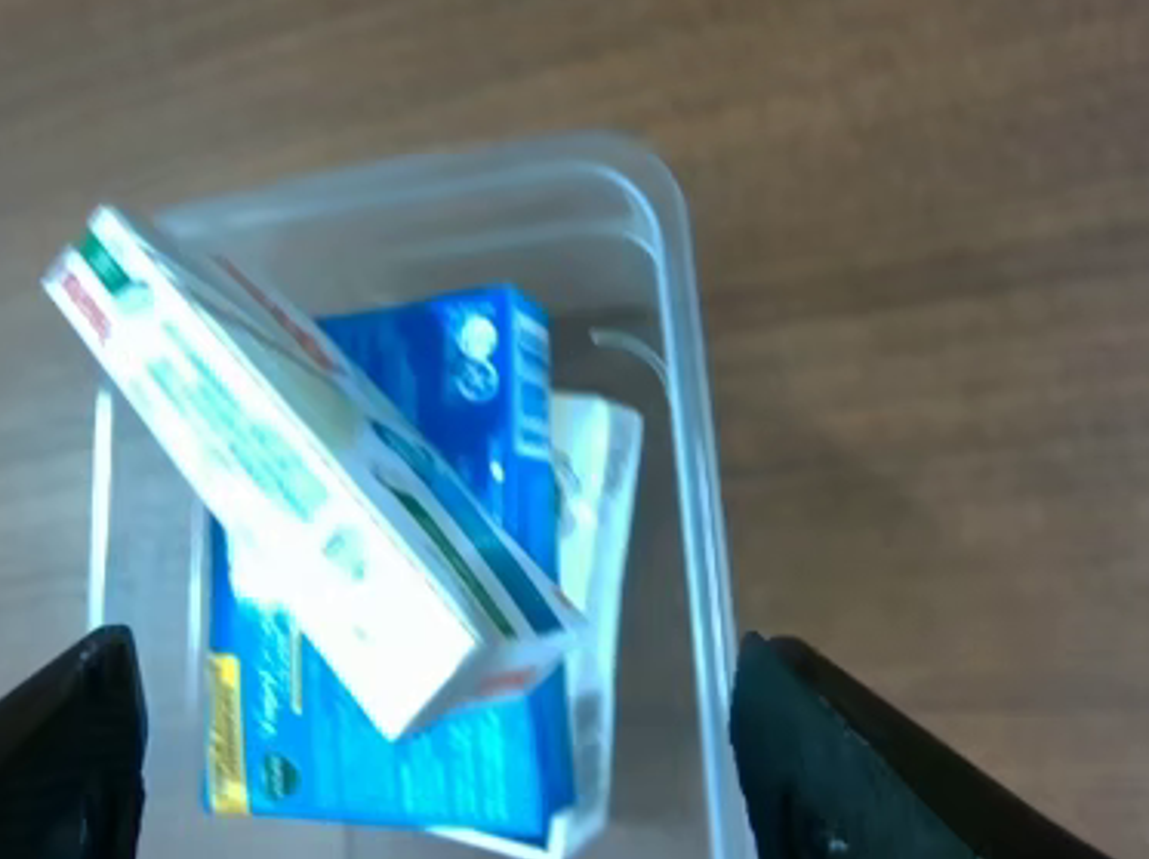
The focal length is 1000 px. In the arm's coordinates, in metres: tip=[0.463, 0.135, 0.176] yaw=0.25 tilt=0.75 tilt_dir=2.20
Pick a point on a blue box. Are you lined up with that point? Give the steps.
Blue box: at (451, 349)
Going straight down, the gripper lands at: (693, 612)
Error right in the image ~ -0.041 m
Error up in the image ~ 0.058 m
Image right, in the arm's axes = (cos(yaw), sin(yaw)) = (cos(0.25), sin(0.25)) = (0.969, 0.247)
Image up, in the arm's axes = (-sin(yaw), cos(yaw)) = (-0.247, 0.969)
Move = error right * image right + error up * image up = -0.041 * (0.969, 0.247) + 0.058 * (-0.247, 0.969) = (-0.054, 0.046) m
Target = tip + move = (0.463, 0.135) + (-0.054, 0.046) = (0.409, 0.181) m
Length of the move = sqrt((-0.054)**2 + 0.046**2) = 0.071 m
Lined up (within 0.02 m)? 0.071 >= 0.02, so no
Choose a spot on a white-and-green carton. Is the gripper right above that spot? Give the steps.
White-and-green carton: at (435, 620)
Going straight down, the gripper lands at: (693, 612)
Error right in the image ~ -0.024 m
Error up in the image ~ 0.002 m
Image right, in the arm's axes = (cos(yaw), sin(yaw)) = (cos(0.25), sin(0.25)) = (0.969, 0.247)
Image up, in the arm's axes = (-sin(yaw), cos(yaw)) = (-0.247, 0.969)
Move = error right * image right + error up * image up = -0.024 * (0.969, 0.247) + 0.002 * (-0.247, 0.969) = (-0.024, -0.004) m
Target = tip + move = (0.463, 0.135) + (-0.024, -0.004) = (0.439, 0.131) m
Length of the move = sqrt((-0.024)**2 + (-0.004)**2) = 0.024 m
Lined up (within 0.02 m)? 0.024 >= 0.02, so no
